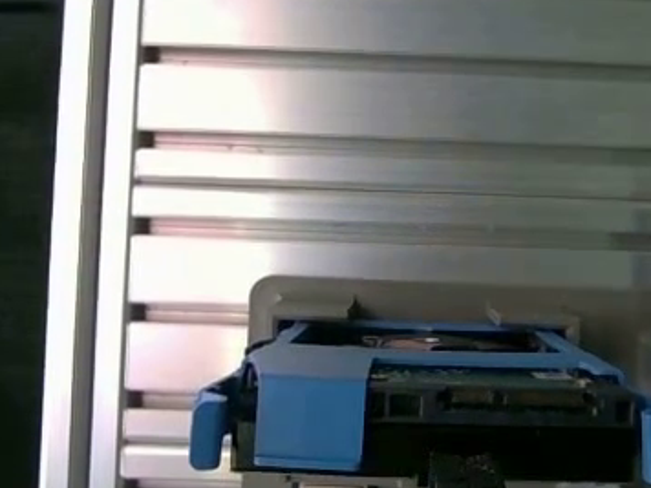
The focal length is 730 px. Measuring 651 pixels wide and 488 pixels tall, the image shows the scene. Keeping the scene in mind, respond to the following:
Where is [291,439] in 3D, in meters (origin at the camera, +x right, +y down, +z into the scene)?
(-0.007, 0.046, 0.177)

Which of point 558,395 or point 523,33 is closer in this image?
point 558,395

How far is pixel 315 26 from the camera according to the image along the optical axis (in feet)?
1.10

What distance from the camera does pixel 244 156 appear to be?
1.115ft

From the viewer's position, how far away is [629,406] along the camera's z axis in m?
0.17

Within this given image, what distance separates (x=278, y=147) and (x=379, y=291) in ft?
0.27

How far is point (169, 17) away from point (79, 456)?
20.6 cm

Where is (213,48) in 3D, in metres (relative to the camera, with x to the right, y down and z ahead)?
(-0.052, -0.091, 0.341)

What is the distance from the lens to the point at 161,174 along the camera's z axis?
0.34 m

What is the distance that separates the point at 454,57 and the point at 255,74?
9.3 centimetres

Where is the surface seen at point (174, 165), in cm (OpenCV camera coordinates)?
(-6.9, -3.7, 34.4)

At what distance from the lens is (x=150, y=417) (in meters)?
0.35

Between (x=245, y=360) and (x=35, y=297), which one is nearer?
(x=245, y=360)

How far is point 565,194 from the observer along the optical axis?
324 mm

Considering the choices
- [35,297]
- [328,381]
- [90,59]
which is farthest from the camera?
[35,297]

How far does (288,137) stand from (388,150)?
47 mm

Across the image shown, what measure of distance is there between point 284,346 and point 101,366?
0.15 metres

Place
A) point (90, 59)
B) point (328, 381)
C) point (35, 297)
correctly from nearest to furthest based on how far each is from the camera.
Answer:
point (328, 381)
point (90, 59)
point (35, 297)

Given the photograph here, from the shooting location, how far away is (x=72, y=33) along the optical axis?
345mm

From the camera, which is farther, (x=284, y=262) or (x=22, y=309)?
(x=22, y=309)

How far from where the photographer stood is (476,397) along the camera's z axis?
0.586 ft

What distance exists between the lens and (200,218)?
0.34 metres

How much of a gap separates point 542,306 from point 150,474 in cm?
19.4
